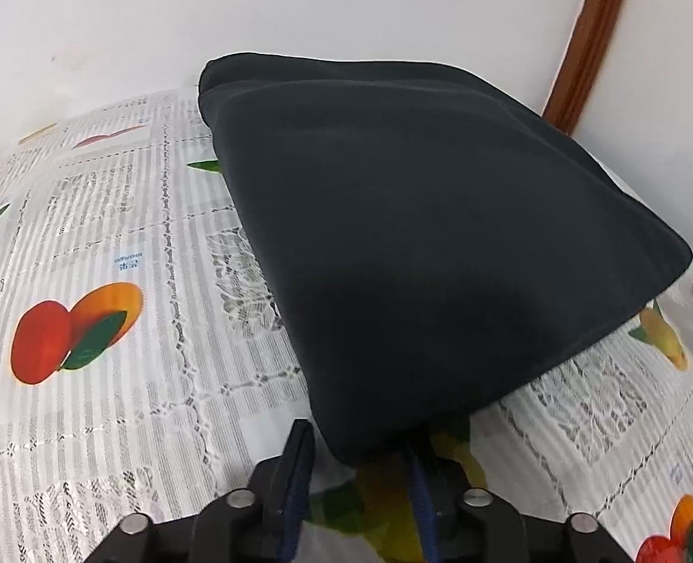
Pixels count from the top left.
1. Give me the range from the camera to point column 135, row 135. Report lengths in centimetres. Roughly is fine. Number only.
28
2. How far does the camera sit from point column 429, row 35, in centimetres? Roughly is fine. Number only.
44
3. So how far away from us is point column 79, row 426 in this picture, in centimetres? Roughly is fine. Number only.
11
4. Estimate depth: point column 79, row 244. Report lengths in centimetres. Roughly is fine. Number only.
18
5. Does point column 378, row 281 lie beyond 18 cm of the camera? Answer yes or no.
No.
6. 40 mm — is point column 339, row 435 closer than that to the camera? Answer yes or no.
No.
